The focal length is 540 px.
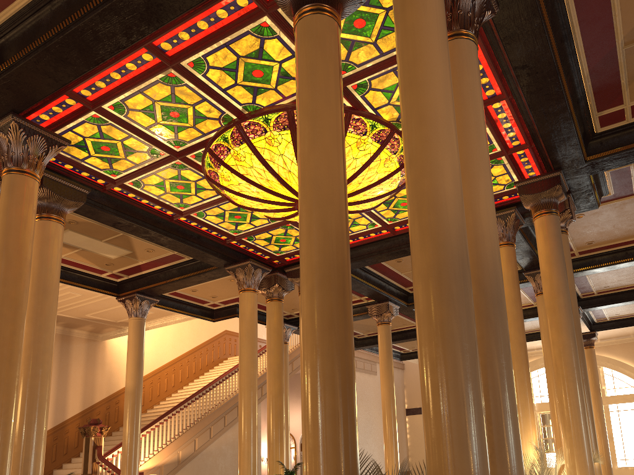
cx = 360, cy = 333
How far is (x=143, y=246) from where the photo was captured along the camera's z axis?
33.1 ft

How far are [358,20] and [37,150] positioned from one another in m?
3.78

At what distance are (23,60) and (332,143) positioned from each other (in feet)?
11.3

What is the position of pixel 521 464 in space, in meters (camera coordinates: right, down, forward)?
(1.10, 0.89, 3.62)

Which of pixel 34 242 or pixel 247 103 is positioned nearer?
pixel 247 103

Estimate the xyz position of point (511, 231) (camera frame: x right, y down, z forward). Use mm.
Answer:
(2475, -1670, 8829)

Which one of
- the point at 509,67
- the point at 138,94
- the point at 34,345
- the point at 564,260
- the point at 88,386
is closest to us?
the point at 509,67

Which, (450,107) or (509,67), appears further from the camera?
(509,67)

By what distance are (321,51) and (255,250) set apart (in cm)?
671

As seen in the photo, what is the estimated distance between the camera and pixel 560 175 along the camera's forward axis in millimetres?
7594

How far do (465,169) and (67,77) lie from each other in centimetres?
406

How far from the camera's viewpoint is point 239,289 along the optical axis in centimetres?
1038

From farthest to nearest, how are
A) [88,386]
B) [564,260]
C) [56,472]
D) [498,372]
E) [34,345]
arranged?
1. [88,386]
2. [56,472]
3. [564,260]
4. [34,345]
5. [498,372]

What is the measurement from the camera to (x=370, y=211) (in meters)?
9.16

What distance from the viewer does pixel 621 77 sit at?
620 cm

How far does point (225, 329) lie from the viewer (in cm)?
2174

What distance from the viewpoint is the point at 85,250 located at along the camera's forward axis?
1006 centimetres

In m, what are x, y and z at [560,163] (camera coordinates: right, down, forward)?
(2.74, -2.35, 7.43)

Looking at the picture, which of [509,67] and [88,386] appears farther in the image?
[88,386]

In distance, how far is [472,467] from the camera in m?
2.86

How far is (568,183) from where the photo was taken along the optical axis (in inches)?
315

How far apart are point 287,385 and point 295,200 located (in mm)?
8239

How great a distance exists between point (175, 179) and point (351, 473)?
6061 millimetres
